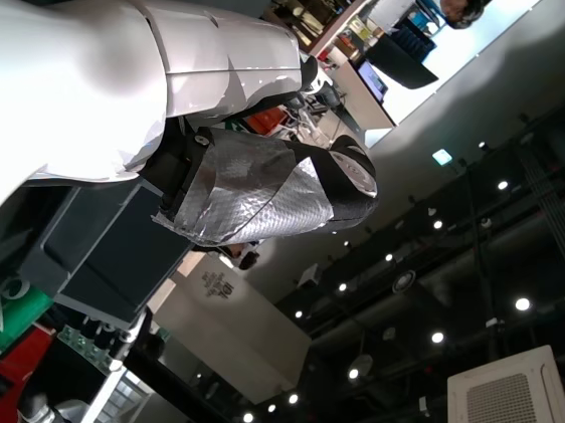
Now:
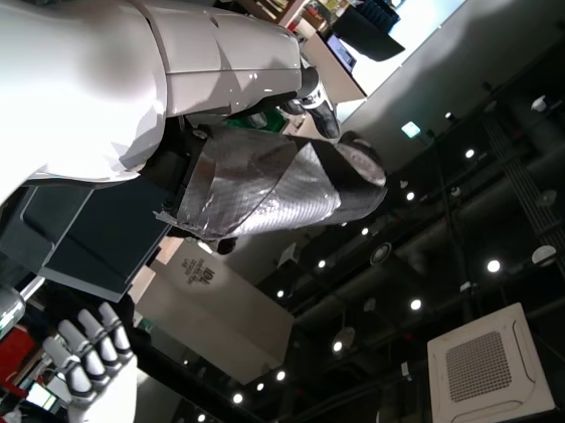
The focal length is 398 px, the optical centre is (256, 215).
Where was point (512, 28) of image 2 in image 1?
[553, 60]
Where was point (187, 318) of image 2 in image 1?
[203, 331]
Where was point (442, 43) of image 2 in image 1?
[479, 72]
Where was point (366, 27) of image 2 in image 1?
[400, 55]
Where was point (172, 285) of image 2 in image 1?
[191, 297]
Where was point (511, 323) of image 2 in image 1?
[539, 366]
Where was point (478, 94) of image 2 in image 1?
[514, 125]
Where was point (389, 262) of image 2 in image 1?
[412, 291]
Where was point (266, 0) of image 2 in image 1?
[302, 24]
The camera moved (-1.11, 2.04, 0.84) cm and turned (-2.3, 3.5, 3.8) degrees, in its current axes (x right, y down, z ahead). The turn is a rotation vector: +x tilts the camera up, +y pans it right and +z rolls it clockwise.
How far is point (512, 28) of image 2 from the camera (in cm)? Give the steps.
Match in image 1: (553, 60)
Lens distortion: small
With the camera's turn undone = (553, 60) rotated by (2.3, -3.5, -3.8) degrees = (510, 30)
Parallax in x = 510 - 512 = -2 px, too small to triangulate
Estimated depth: about 558.5 cm
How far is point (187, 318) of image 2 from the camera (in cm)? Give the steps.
Match in image 1: (203, 331)
Lens distortion: small
With the camera's turn undone = (203, 331) rotated by (2.3, -3.5, -3.8) degrees = (186, 319)
Parallax in x = 186 - 187 = -1 px, too small to triangulate
Estimated depth: about 670.8 cm
